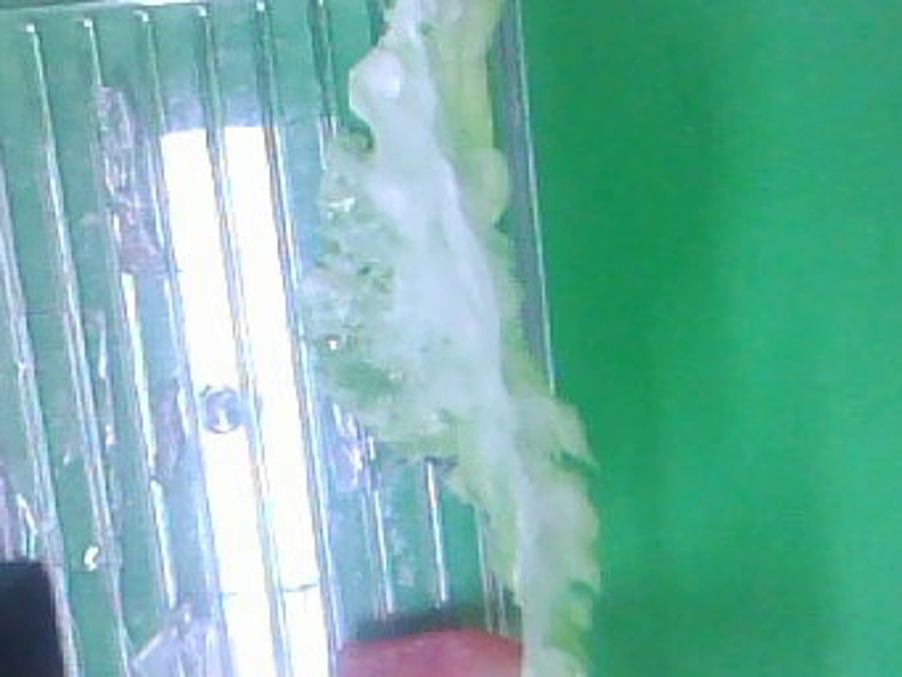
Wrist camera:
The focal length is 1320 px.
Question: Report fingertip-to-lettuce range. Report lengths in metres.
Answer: The distance from the fingertips to the lettuce is 0.138 m.

